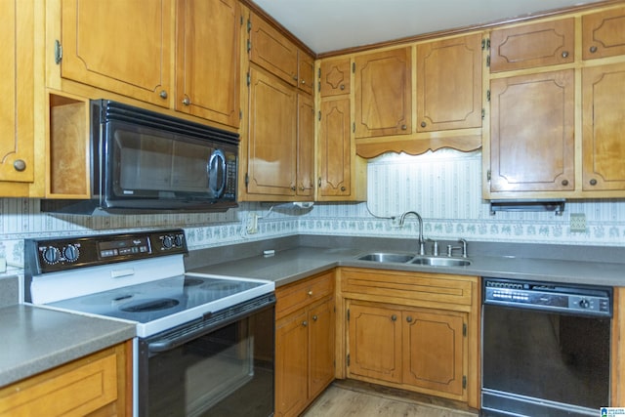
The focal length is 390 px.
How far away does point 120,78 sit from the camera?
1.44m

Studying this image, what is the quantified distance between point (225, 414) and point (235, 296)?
1.48 ft

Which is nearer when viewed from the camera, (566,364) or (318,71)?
(566,364)

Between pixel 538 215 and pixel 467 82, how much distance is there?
3.23 feet

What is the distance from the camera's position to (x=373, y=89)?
277cm

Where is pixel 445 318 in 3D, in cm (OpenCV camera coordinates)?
(78, 65, 230)

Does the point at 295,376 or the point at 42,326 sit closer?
the point at 42,326

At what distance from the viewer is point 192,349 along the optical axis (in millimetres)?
1360

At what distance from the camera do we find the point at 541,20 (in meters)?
2.32

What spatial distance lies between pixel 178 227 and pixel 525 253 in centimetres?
219

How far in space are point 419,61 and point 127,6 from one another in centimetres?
184

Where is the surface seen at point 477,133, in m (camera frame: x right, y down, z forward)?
(1.04, -0.47, 2.47)

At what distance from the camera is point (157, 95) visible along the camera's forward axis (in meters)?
1.59

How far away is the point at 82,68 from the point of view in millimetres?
1312

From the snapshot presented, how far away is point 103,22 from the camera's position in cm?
138

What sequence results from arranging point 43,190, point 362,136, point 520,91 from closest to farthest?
point 43,190 < point 520,91 < point 362,136

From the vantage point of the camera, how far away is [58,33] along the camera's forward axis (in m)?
1.24

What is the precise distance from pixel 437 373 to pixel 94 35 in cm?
239

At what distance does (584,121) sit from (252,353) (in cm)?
219

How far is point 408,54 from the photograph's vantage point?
2.65 m

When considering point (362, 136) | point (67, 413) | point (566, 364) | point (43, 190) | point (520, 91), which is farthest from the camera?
point (362, 136)

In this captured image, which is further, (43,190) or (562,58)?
(562,58)

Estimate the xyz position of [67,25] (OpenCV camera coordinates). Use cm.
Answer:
(-79, -59, 127)
